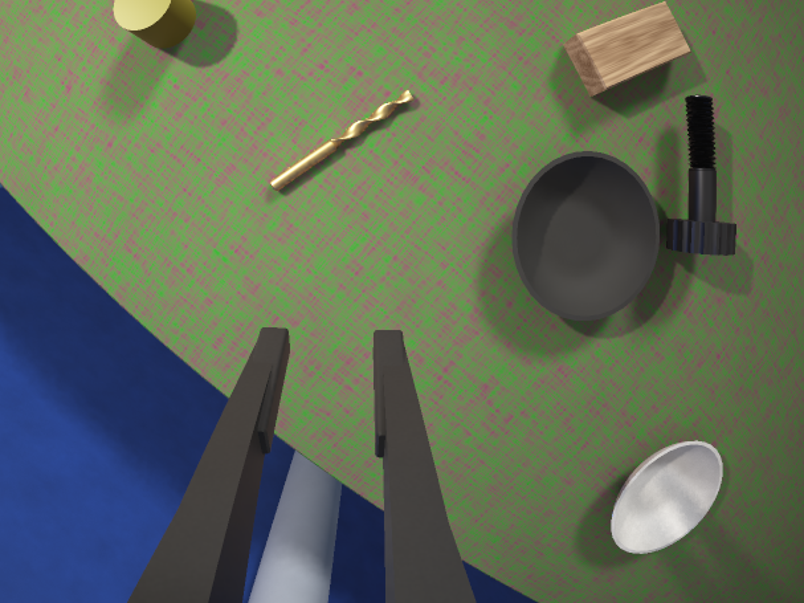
Prompt: Would the gripper have to move left or right to meet the cylinder?
Response: Left.

Prompt: Would the gripper have to move left or right to meet the bowl at (586, 236)?
Response: Right.

Prompt: Would the gripper have to move left or right to meet the block?
Response: Right.

Prompt: Would the gripper have to move left or right to meet the bolt?
Response: Right.

